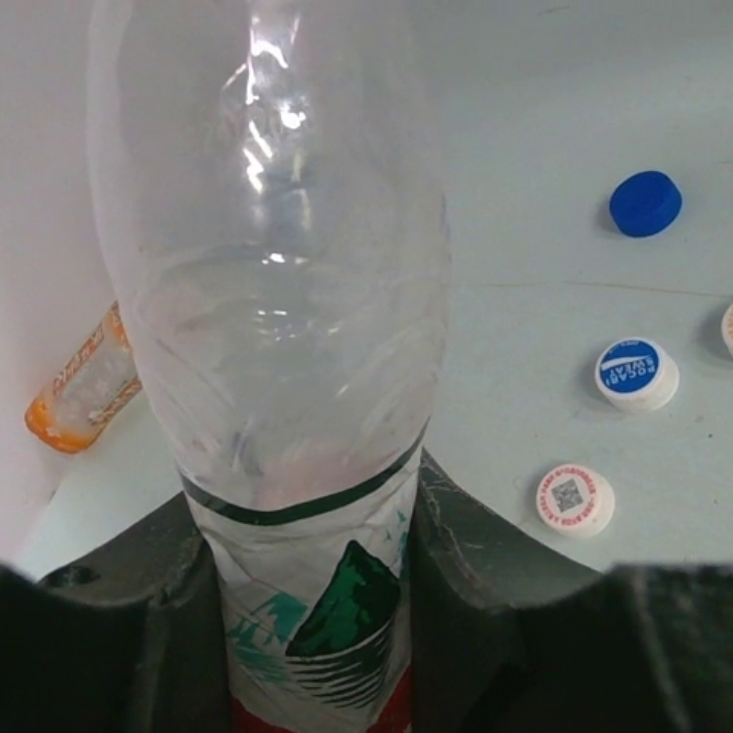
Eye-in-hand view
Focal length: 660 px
[request] Counting items across the picture from one side, which side, right or left, should you count from for the bottle at column 264, row 156 to be counted after the blue cap at column 646, row 197?
[reply] right
[request] If I want to set a napkin beside the blue cap at column 646, row 197 on the side facing the bottle at column 264, row 156, which side of the blue cap at column 646, row 197 is that in the image, right or left?
[reply] left
